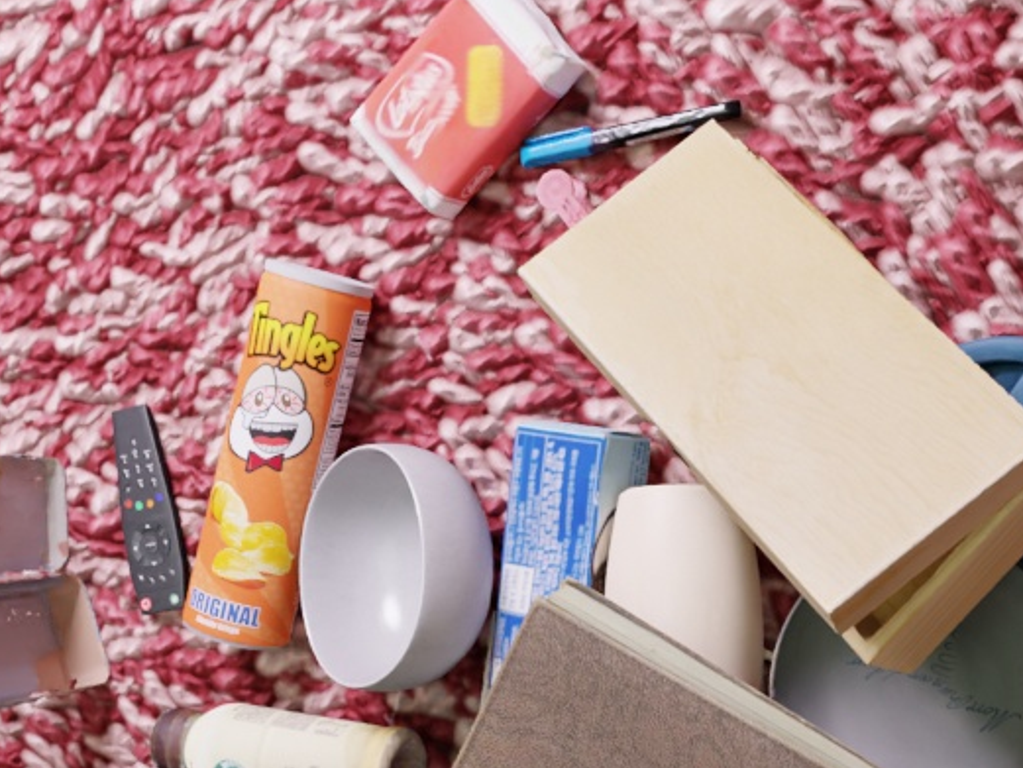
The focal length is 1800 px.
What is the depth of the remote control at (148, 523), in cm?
108.5
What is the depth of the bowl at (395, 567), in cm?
97.3
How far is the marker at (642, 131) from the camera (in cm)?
93.7
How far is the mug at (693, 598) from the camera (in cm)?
91.5
